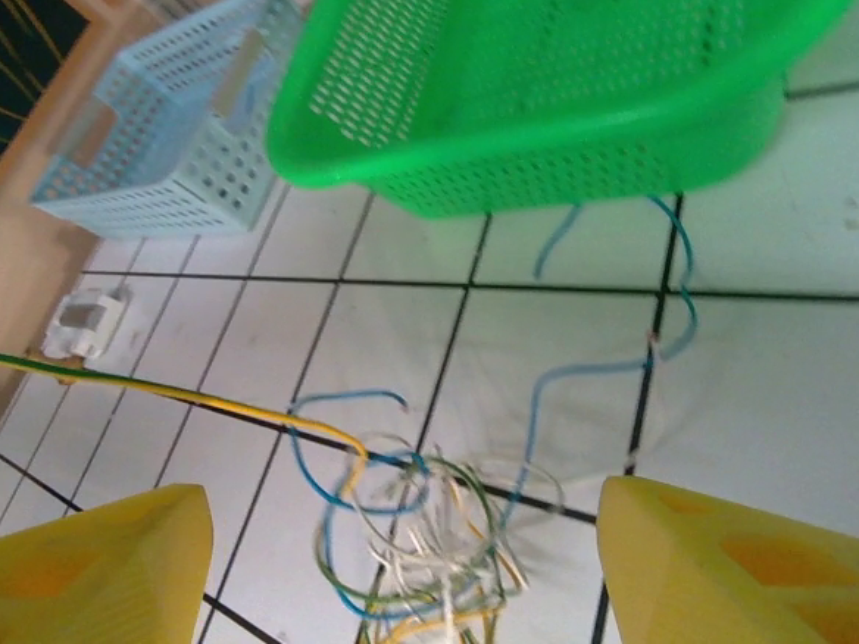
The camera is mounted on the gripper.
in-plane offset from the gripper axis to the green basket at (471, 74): 5.3 cm to the right, then 3.3 cm up.
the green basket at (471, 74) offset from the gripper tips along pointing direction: 34.8 cm.
